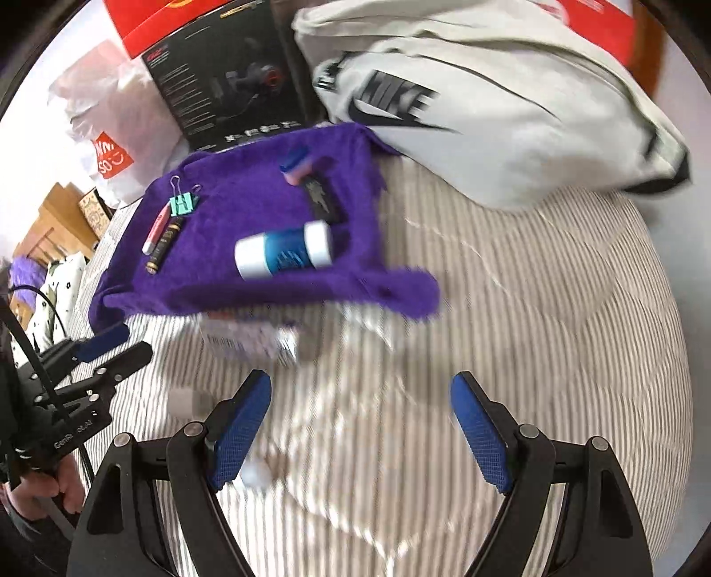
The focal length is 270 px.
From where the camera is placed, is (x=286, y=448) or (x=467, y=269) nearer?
(x=286, y=448)

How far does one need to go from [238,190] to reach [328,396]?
26.0 centimetres

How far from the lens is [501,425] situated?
0.074m

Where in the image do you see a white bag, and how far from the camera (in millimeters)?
(489, 102), 146 millimeters

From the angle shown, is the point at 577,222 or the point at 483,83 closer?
the point at 483,83

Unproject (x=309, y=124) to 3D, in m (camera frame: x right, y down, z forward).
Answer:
(-0.076, -0.261, 0.334)

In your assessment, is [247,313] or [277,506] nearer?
[277,506]

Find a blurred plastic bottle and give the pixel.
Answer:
(249,337)

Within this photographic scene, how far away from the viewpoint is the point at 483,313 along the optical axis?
19.2cm

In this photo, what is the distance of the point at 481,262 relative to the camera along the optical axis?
211 mm

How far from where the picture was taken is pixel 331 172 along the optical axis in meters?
0.271

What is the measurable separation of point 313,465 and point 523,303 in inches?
7.76

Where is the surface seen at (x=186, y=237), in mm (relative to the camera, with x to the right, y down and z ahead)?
(-208, -78, 270)

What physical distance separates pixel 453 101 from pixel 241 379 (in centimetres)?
27.8

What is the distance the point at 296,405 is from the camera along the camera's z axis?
0.181m

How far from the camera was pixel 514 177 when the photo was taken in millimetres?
183

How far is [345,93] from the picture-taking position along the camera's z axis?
24.5cm

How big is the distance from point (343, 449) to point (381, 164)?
28.0 cm

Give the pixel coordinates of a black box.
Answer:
(236, 76)

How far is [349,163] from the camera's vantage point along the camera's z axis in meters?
0.257
